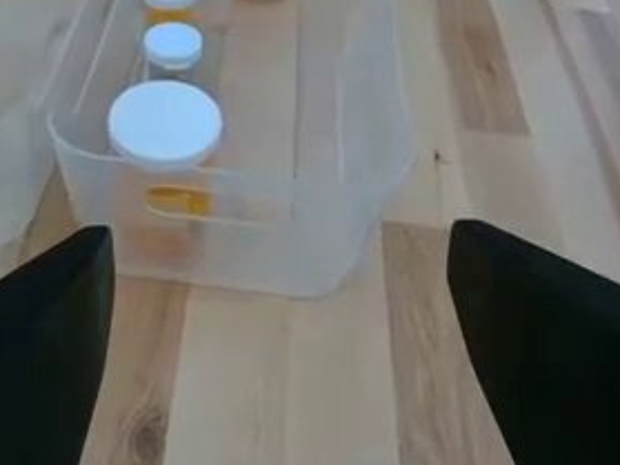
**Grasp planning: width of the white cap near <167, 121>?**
0.044 meters.

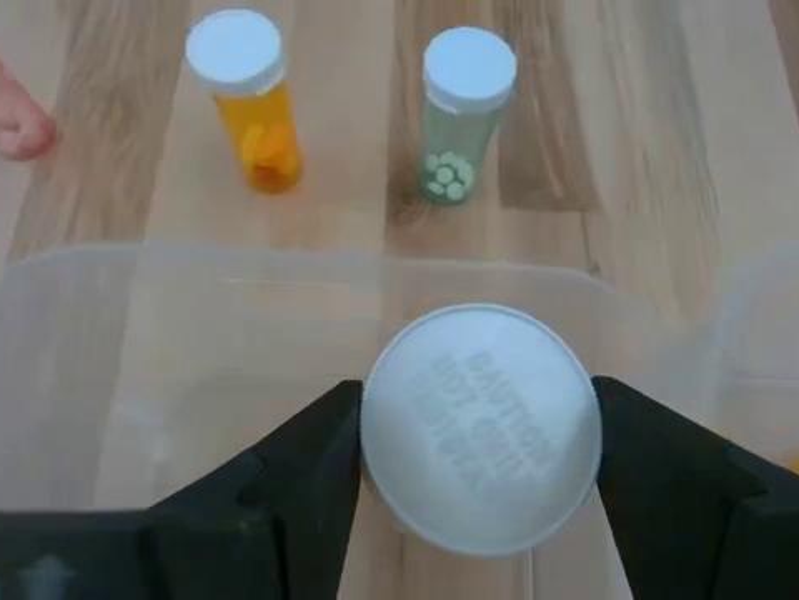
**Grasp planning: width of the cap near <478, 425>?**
0.041 meters.

